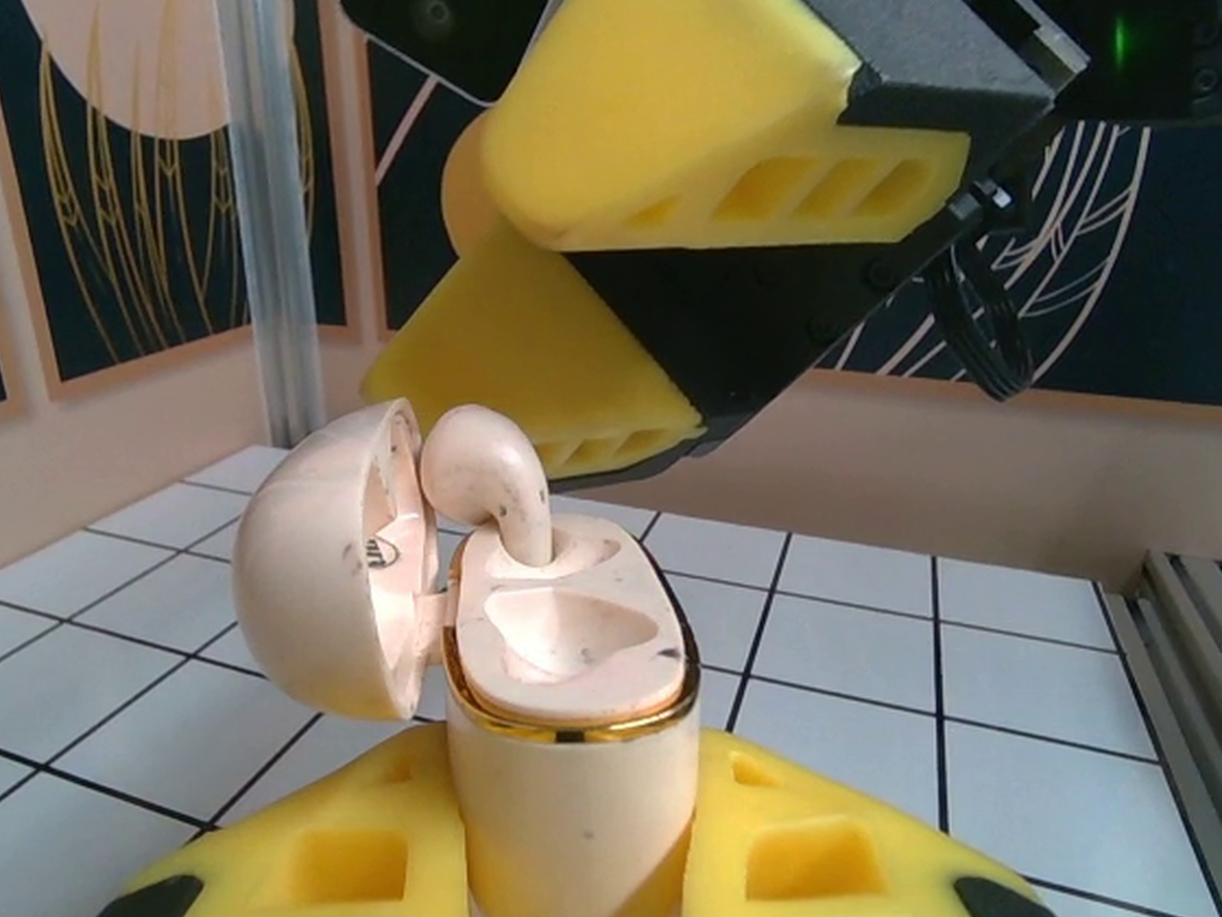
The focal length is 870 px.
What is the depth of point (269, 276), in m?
0.792
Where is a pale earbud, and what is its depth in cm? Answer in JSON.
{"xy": [481, 470], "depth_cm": 9.1}
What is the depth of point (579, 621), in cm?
8.3
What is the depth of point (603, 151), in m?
0.093
